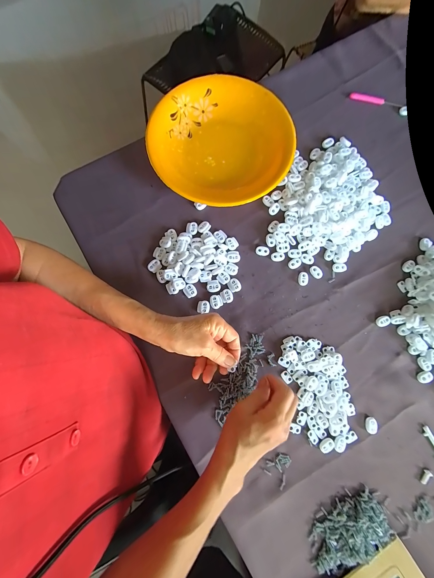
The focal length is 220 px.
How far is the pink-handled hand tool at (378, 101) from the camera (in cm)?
42.6
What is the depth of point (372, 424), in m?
0.324
